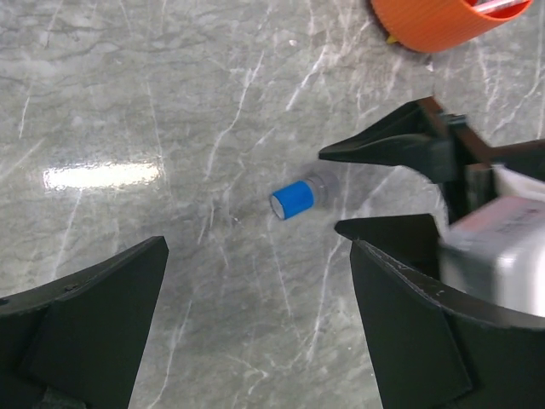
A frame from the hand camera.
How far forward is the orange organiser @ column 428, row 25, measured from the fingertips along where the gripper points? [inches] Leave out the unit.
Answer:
9.8
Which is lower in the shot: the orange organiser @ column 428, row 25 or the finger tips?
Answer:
the finger tips
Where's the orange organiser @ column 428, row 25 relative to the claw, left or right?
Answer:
right
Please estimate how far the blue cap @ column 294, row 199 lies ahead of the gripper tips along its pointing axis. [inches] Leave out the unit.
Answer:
4.6
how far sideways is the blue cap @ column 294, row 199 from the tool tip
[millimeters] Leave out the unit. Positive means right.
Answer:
+25
